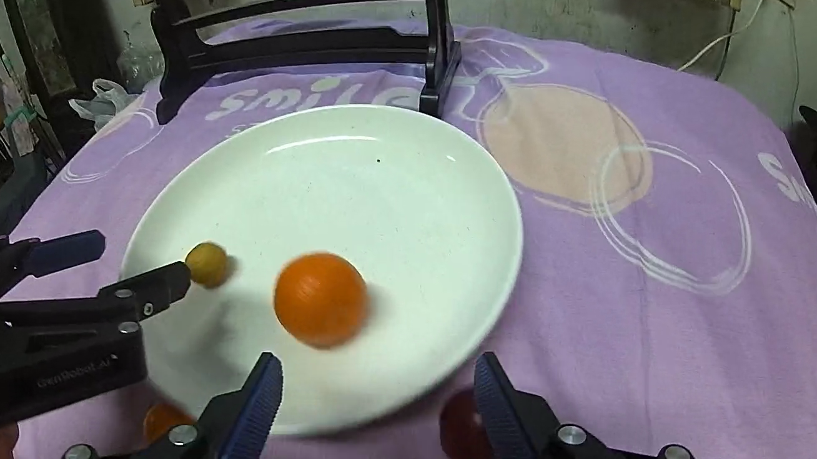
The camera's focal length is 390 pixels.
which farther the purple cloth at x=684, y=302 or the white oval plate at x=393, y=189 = the white oval plate
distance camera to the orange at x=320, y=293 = 17.3 cm
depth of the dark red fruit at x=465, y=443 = 14.7 cm
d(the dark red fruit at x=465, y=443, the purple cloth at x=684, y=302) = 16.2 cm
